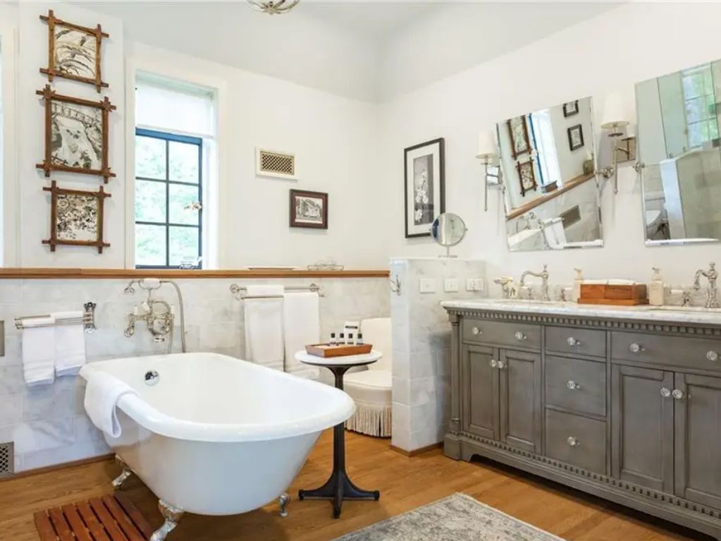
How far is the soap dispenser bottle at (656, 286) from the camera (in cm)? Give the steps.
Opposite edges: (656, 267), (656, 305)
True size: about 20.2 cm
Size in the image = 305 - 267 = 38 px
Focal length: about 490 px
Depth = focal length * true size / size in the image = 490 * 20.2 / 38 = 260.5 cm
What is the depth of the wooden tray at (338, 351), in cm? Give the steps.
Opposite edges: (305, 351), (372, 348)
True size: about 34.7 cm
Size in the image = sqrt((372 - 305)^2 + (351 - 348)^2) = 67 px
Depth = focal length * true size / size in the image = 490 * 34.7 / 67 = 253.8 cm
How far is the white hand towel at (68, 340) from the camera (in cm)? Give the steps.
Opposite edges: (68, 311), (72, 375)
True size: about 37.4 cm
Size in the image = sqrt((72 - 68)^2 + (375 - 311)^2) = 64 px
Depth = focal length * true size / size in the image = 490 * 37.4 / 64 = 286.3 cm
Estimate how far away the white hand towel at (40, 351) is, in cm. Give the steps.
Opposite edges: (37, 318), (39, 384)
True size: about 37.3 cm
Size in the image = sqrt((39 - 37)^2 + (384 - 318)^2) = 66 px
Depth = focal length * true size / size in the image = 490 * 37.3 / 66 = 276.9 cm
